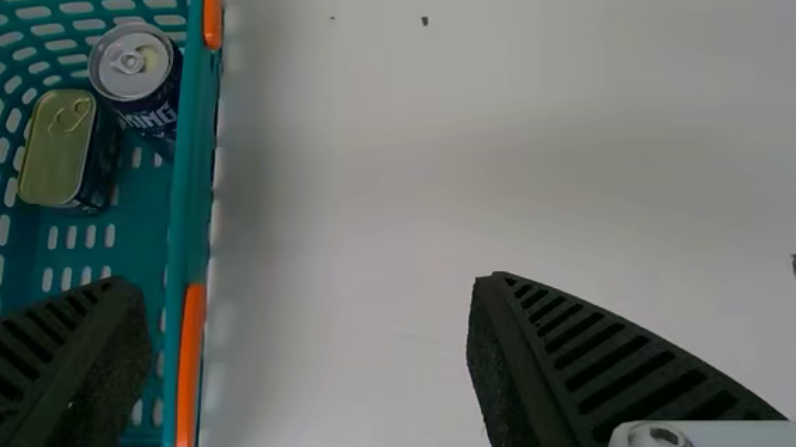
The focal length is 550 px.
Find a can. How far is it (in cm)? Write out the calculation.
Location: (135, 59)
Opposite edges: (129, 130), (139, 22)
Apparent size = sqrt((139 - 129)^2 + (130 - 22)^2) = 108 px
True size ≈ 6.7 cm
Distance = focal length * true size / apparent size = 550 * 6.7 / 108 = 34.1 cm
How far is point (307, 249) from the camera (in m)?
0.310
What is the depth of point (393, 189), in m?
0.314
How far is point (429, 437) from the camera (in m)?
0.280
